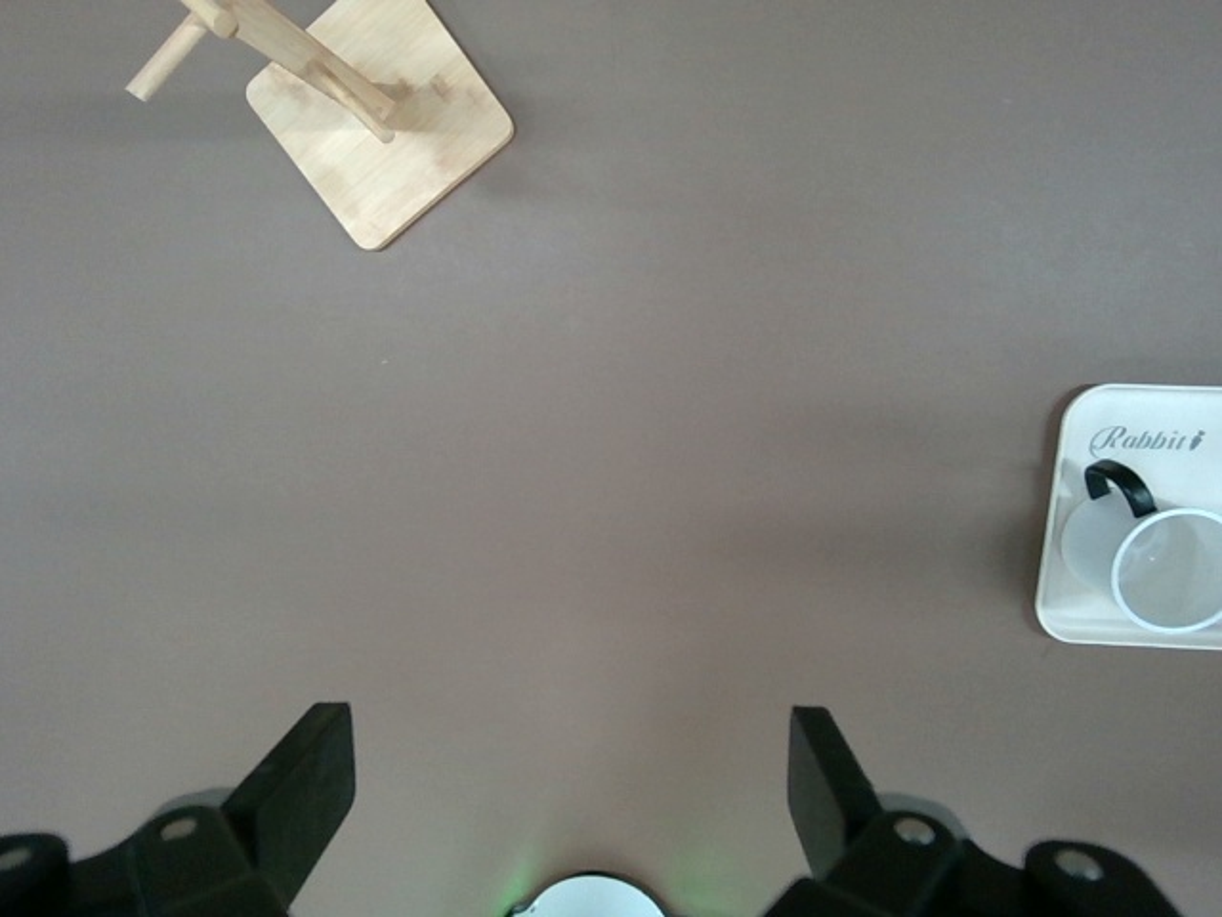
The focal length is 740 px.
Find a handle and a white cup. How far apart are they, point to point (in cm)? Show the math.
Handle: at (1100, 472), depth ~ 56.8 cm
White cup: at (1148, 554), depth ~ 61.5 cm
Gap in the image plane ~ 10.0 cm
Depth gap = 61.5 - 56.8 = 4.7 cm
Total distance = sqrt(gap in the image plane**2 + depth gap**2) = sqrt(10.0**2 + 4.7**2) = 11.0 cm
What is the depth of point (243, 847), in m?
0.10
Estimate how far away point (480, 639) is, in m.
0.68
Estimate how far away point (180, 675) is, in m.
0.71
